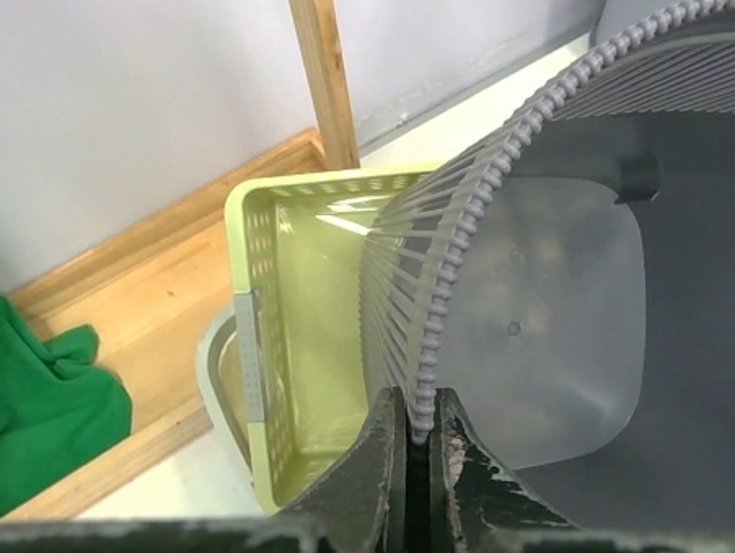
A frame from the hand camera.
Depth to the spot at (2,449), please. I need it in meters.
0.622 m
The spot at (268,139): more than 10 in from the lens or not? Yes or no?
yes
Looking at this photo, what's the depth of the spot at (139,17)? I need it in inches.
22.8 in
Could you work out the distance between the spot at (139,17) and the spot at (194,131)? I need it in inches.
5.3 in
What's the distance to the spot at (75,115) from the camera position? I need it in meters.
0.610 m
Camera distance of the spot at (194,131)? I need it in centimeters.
69.1 cm
